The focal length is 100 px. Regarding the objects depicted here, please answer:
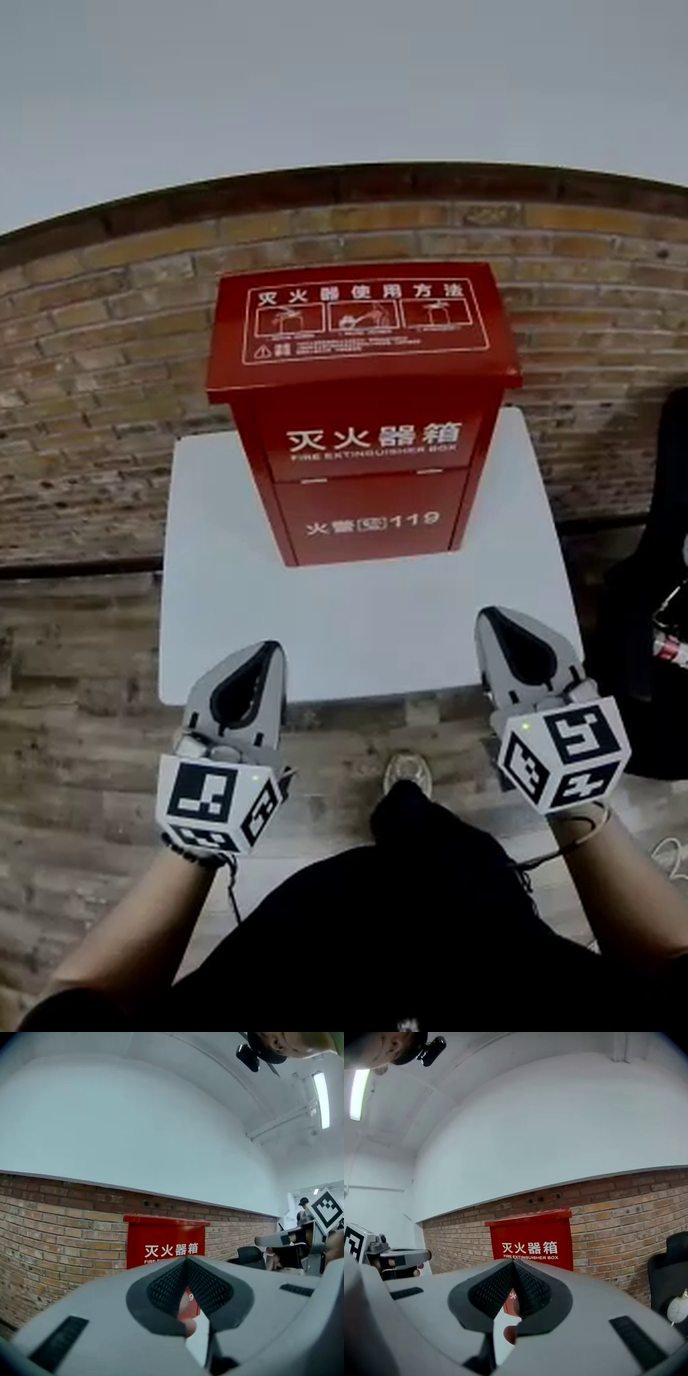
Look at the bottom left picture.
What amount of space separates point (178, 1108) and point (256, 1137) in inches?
66.30

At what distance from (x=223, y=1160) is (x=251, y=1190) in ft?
2.058

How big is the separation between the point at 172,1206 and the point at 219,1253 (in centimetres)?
68.1

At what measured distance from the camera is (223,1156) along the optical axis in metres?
0.954

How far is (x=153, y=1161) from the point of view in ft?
2.058

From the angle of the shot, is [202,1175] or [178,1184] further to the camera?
[202,1175]

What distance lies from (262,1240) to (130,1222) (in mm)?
359

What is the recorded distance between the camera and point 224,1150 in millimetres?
982

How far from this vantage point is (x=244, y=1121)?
1426 millimetres

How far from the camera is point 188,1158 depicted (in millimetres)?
746

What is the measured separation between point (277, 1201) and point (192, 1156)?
2.511 metres

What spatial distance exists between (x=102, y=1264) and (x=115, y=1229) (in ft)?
0.773

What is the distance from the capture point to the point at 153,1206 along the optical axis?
0.728 metres

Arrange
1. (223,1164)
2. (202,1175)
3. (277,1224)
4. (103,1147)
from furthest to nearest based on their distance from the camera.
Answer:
(277,1224)
(223,1164)
(202,1175)
(103,1147)

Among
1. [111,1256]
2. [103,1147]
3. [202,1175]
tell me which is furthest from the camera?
[202,1175]

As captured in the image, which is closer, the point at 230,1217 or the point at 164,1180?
the point at 164,1180

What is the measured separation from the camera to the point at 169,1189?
651mm

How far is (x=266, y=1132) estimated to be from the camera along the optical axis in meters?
1.216

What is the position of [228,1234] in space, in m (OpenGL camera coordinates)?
(0.617, -0.333, -1.018)

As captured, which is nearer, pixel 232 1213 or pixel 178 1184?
pixel 178 1184

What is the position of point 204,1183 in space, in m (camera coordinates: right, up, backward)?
(0.253, 0.159, -0.781)

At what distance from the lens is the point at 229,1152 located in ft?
3.342

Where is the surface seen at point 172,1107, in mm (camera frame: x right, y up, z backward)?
(-28, 866, -747)
